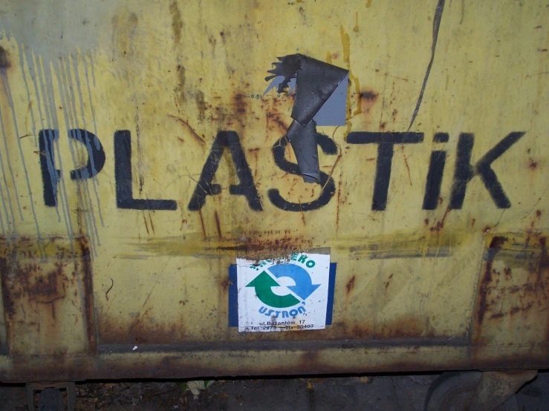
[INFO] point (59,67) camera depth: 135cm
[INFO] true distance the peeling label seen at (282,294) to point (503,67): 67cm
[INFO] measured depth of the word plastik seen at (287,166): 143cm
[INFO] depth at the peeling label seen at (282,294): 153cm
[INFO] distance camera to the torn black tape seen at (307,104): 140cm
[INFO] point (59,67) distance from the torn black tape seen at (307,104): 50cm
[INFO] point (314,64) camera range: 138cm
